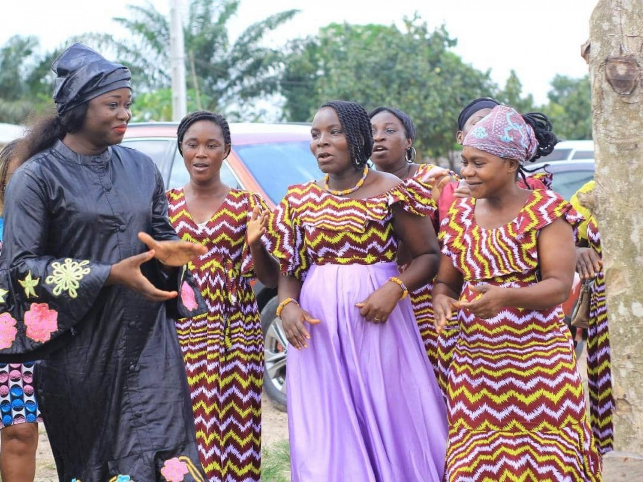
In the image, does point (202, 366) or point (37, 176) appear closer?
point (37, 176)

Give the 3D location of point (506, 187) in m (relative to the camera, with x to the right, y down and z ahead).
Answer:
(0.80, -0.23, 4.04)

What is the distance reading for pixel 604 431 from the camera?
488 cm

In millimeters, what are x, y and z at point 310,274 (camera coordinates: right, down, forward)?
(-53, 163, 4559)

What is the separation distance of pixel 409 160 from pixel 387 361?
1.58 m

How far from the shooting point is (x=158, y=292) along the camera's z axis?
3.35m

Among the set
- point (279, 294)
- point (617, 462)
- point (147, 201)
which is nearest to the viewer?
point (617, 462)

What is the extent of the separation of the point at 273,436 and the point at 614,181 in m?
4.05

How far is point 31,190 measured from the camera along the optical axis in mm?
3473

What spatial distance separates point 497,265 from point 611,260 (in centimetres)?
80

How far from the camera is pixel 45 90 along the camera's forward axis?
106 ft

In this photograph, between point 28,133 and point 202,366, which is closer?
point 28,133

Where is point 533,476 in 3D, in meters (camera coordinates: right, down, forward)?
(0.88, 0.98, 3.90)

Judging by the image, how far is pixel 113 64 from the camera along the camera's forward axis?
12.0ft

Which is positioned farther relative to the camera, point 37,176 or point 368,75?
point 368,75

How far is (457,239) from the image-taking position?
4098 millimetres

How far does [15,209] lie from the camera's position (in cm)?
346

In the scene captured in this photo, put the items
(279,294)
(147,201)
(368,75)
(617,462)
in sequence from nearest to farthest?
(617,462)
(147,201)
(279,294)
(368,75)

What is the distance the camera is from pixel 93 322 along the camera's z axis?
11.8ft

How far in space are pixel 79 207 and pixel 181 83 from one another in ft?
50.4

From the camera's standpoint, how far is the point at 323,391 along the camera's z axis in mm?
4395

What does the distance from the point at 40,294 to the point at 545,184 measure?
273 centimetres

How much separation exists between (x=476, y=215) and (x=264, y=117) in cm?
2615
